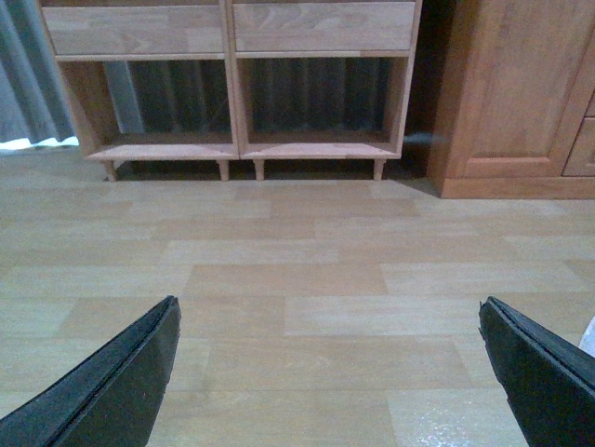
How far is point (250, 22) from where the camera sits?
113.6 centimetres

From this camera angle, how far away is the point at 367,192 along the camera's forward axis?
1358mm

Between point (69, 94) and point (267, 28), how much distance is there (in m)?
0.74

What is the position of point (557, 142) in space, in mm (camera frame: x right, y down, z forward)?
(849, -278, 1199)

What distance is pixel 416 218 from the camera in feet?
3.92

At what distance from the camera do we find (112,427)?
0.07 metres

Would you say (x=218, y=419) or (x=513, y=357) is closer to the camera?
(x=513, y=357)

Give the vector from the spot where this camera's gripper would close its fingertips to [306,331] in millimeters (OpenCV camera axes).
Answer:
(10, 196, 686)

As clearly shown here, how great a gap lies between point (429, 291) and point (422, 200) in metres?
0.49

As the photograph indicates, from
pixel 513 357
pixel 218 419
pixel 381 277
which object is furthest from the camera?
pixel 381 277

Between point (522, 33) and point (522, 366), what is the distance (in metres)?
1.26

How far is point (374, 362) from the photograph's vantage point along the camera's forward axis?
2.351ft

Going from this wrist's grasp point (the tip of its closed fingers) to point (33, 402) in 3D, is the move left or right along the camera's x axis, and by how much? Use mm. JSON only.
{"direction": "left", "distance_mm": 54}

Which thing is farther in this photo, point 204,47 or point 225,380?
point 204,47

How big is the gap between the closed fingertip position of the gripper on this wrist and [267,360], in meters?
0.67

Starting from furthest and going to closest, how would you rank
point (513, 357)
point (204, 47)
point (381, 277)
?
1. point (204, 47)
2. point (381, 277)
3. point (513, 357)

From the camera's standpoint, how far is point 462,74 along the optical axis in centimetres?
111.1

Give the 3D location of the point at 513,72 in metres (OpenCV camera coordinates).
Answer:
(0.642, -0.464, 1.091)

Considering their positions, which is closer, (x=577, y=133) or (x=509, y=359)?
(x=509, y=359)

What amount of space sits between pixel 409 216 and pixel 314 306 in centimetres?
52.6

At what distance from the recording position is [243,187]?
139.1 cm

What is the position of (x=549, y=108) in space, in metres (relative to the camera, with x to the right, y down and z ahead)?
(0.789, -0.374, 1.146)

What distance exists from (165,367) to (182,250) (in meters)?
0.99

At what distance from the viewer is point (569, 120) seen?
116.2cm

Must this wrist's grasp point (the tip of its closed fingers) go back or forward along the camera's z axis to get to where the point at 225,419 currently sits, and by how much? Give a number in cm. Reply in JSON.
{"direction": "forward", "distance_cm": 51.6}

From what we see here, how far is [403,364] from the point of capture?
71.2 cm

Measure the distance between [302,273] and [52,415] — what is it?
0.89 m
